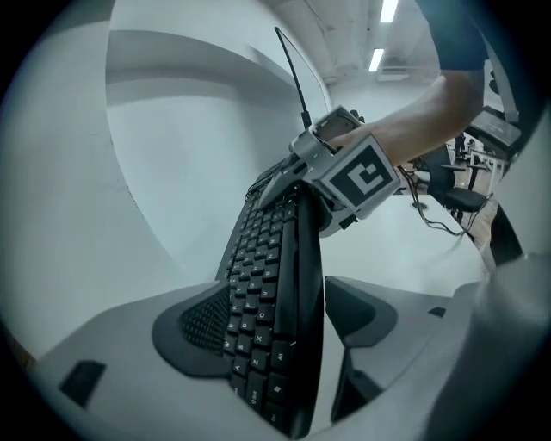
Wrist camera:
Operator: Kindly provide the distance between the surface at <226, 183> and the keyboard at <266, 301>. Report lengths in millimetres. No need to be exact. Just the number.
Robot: 538
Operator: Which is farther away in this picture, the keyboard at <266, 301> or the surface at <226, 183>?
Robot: surface at <226, 183>
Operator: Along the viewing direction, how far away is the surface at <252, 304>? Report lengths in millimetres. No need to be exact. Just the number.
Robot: 102
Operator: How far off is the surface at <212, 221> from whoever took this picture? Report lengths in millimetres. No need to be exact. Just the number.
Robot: 487
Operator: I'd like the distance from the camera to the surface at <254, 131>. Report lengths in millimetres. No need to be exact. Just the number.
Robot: 670
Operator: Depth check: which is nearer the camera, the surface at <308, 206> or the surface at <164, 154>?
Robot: surface at <308, 206>
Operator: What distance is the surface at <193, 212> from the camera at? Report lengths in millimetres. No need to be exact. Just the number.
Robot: 420
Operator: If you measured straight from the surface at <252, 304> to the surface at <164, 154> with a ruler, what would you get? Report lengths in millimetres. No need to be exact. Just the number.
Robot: 492
